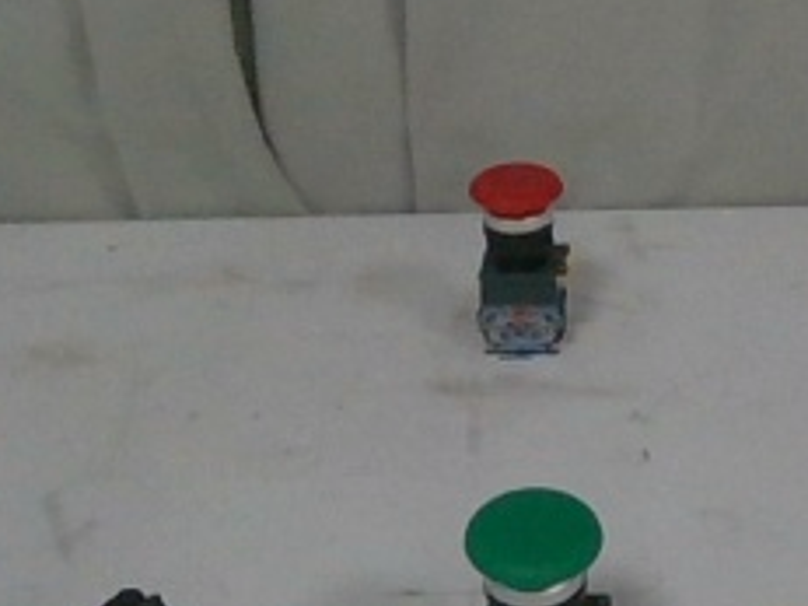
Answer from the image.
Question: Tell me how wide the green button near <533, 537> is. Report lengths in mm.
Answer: That'd be about 37 mm.

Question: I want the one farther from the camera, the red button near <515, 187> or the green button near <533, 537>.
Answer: The red button, it's more distant.

